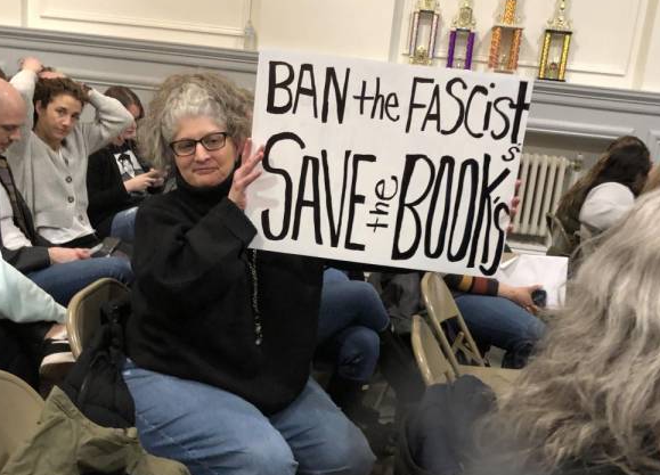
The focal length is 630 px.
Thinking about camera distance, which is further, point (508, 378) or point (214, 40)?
point (214, 40)

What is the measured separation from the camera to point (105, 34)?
4.65 meters

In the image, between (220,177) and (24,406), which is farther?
(220,177)

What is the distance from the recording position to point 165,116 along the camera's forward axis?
1.49m

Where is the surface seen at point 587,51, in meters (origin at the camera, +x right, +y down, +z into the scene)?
(1.91, -1.37, 4.62)

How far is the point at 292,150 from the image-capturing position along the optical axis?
53.8 inches

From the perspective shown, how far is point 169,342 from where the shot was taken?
1.48 meters

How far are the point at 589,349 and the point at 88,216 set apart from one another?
275cm

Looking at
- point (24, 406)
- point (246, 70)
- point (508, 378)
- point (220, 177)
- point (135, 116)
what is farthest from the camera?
point (246, 70)

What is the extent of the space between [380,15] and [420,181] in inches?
137

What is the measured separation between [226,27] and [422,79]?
3.61m

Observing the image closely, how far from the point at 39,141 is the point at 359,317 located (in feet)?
5.00

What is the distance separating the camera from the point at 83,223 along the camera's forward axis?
277cm

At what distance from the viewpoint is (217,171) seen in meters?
1.48

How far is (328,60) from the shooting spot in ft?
4.39

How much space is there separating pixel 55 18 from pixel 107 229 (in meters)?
2.44

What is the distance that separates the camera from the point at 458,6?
4601mm

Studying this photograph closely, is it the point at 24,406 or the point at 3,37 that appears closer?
the point at 24,406

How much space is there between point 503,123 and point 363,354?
1.01m

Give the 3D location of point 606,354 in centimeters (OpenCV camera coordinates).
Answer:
(32, 14, 72)

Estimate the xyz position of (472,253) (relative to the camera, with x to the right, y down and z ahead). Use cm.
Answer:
(33, 4, 144)

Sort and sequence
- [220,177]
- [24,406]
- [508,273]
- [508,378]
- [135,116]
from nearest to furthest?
[24,406] → [220,177] → [508,378] → [508,273] → [135,116]

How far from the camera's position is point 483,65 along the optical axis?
4.70 metres
